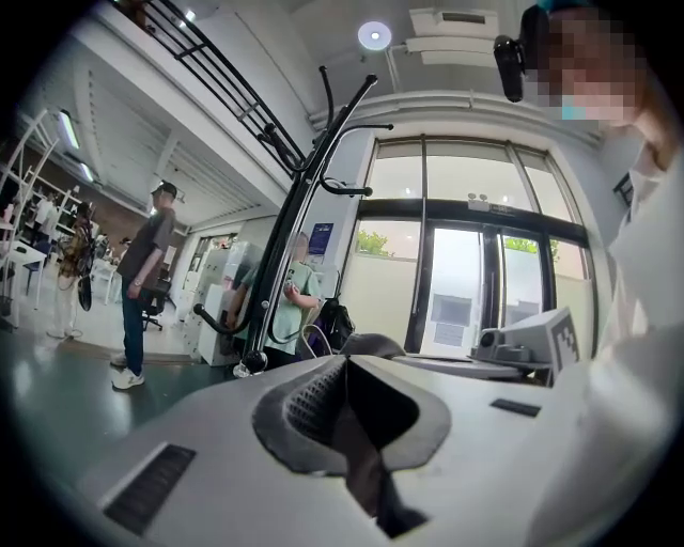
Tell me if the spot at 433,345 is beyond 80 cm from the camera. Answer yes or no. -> yes
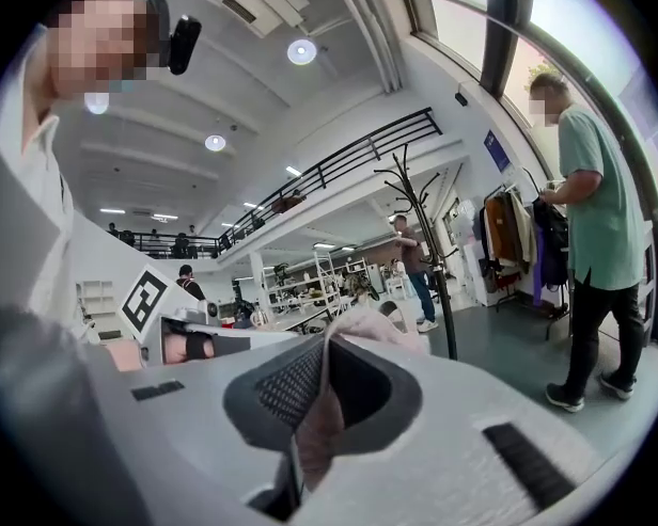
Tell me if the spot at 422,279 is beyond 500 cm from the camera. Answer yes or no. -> no
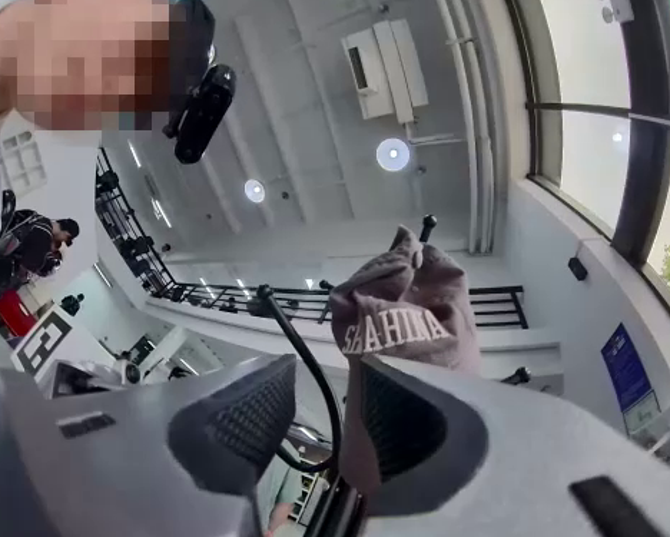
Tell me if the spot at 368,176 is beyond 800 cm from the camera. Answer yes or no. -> no
